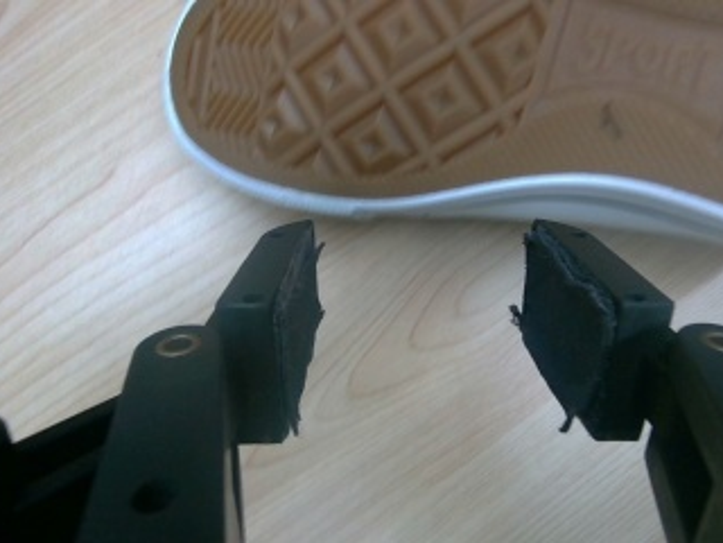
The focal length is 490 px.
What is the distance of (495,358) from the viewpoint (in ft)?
0.613

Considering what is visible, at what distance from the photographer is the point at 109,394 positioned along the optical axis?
0.194 m

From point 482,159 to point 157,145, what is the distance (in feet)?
0.458

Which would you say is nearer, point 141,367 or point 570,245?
point 141,367

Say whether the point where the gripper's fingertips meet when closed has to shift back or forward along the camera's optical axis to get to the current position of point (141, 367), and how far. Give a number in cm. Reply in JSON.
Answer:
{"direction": "back", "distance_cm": 3.5}

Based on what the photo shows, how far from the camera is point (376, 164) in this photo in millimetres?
151

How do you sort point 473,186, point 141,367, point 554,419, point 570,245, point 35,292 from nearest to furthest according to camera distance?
point 141,367, point 570,245, point 473,186, point 554,419, point 35,292

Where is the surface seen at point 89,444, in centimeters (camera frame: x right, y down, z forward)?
(-3.9, 2.5, 7.3)

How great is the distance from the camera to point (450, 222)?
0.643 ft

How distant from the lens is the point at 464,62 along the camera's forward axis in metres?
0.137

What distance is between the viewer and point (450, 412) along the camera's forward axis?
185 mm

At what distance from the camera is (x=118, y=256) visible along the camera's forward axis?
203 millimetres

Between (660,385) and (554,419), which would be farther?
(554,419)

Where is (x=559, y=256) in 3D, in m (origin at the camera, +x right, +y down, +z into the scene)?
(0.040, -0.003, 0.096)

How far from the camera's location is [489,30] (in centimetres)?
13.3

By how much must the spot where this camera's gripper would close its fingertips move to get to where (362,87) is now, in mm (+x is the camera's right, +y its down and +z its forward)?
(-11, -50, 39)

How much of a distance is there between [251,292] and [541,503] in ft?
0.495

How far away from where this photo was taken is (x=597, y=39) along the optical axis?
12.6 cm

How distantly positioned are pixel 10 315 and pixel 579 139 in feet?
0.714

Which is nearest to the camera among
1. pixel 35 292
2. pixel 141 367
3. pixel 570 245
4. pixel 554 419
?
pixel 141 367

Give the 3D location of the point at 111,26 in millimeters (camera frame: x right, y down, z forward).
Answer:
(-108, -106, 218)

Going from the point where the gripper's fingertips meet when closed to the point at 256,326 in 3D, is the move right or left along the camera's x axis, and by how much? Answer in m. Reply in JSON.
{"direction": "left", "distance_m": 0.028}

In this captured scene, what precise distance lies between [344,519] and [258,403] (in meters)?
0.120

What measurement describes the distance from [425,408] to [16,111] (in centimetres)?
21.0

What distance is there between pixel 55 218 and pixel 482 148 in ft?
0.570

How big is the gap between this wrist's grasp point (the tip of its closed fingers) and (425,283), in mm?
88
